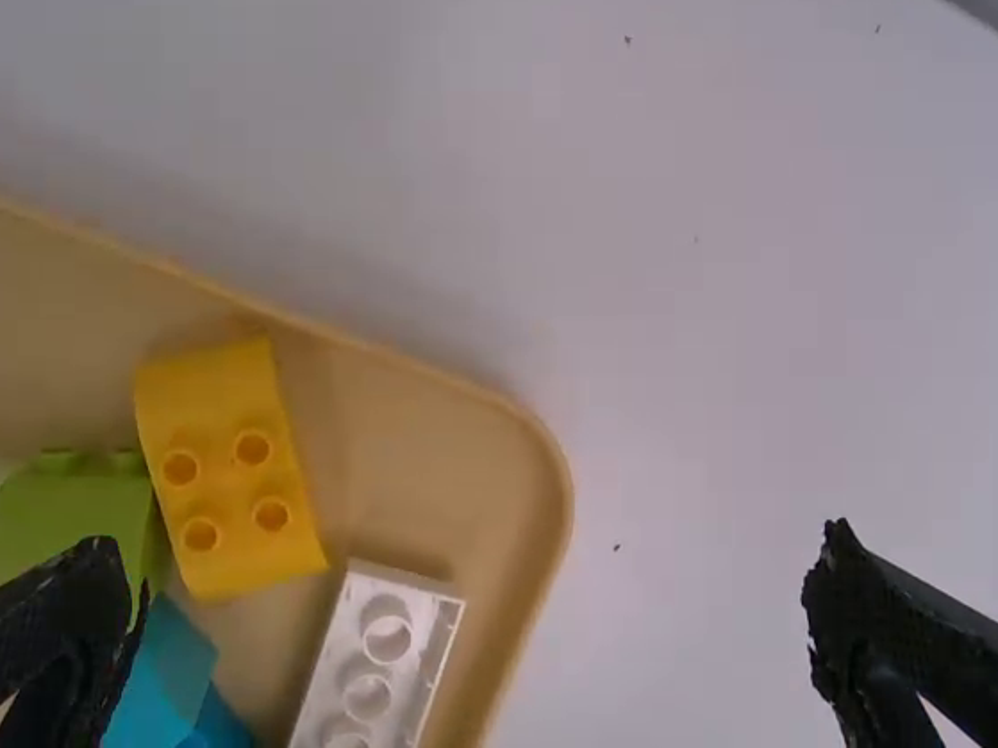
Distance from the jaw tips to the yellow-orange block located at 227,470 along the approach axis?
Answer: About 5.9 centimeters.
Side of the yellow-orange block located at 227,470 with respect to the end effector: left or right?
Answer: Left.
